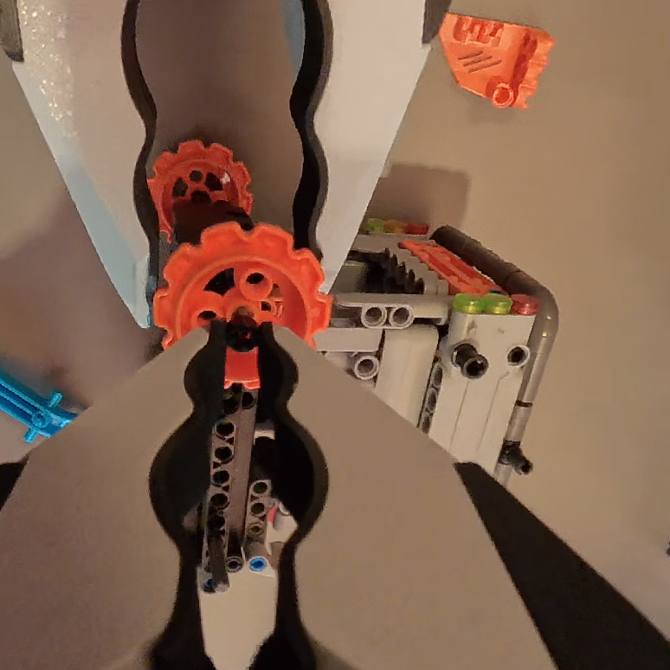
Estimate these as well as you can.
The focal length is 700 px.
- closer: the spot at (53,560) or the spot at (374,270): The spot at (53,560)
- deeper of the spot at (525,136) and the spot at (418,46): The spot at (525,136)
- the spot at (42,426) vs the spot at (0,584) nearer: The spot at (0,584)
